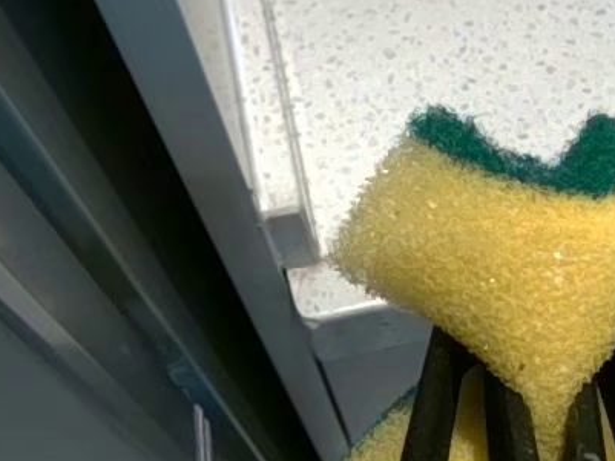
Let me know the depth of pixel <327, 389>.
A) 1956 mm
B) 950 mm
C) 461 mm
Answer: C)
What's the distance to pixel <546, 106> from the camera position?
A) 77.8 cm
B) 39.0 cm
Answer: B)
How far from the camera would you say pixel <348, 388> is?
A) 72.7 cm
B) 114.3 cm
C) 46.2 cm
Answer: C)
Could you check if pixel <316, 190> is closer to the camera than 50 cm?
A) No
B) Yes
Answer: B)
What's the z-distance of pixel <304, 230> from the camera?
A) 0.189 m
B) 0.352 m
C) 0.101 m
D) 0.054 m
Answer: B)
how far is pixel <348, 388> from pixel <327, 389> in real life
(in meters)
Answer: 0.010 m
